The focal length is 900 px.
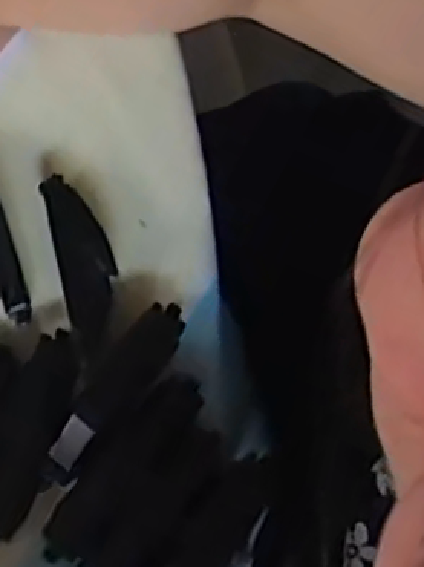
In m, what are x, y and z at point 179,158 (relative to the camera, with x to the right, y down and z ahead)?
(-0.014, -0.054, 0.381)

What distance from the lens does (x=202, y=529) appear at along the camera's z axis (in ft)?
1.137

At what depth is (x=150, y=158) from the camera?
1.245 ft

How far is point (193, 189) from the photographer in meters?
0.380

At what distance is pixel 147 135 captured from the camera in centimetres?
38.1

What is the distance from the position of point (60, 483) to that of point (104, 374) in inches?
1.67

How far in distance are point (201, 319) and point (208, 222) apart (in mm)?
41

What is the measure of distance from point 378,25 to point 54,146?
0.471 feet

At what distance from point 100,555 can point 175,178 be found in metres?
0.149

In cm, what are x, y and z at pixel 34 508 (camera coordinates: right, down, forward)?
(-6.7, 8.2, 34.9)

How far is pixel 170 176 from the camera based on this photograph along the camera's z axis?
0.379 metres

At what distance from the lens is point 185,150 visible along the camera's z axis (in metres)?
0.382

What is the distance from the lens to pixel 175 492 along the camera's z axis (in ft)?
1.136

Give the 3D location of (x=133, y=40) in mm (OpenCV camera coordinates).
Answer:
(-34, -107, 385)

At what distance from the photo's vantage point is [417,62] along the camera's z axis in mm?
342

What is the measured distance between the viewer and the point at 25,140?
0.377 metres
